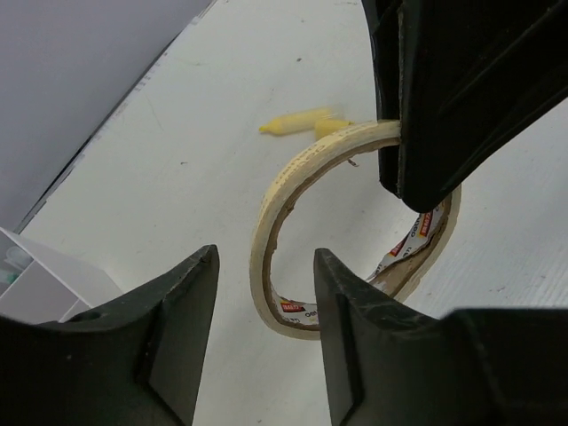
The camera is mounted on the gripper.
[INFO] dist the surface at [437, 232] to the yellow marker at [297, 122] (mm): 296
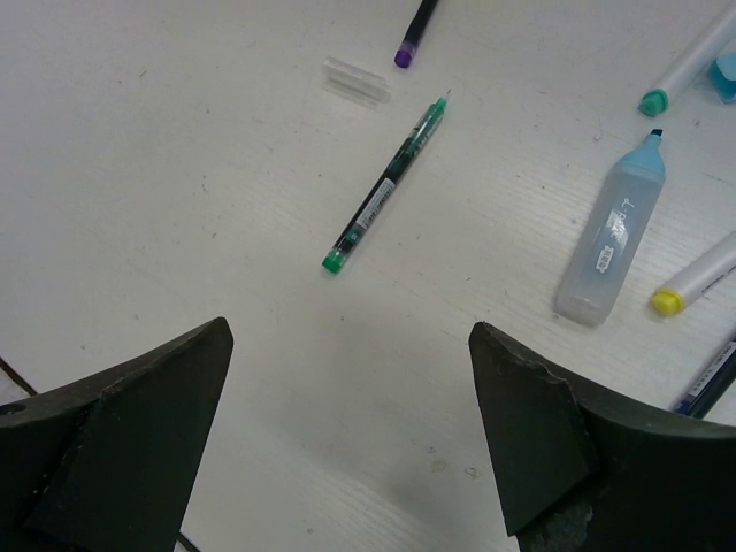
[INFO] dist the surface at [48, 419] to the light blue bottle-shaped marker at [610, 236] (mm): 216
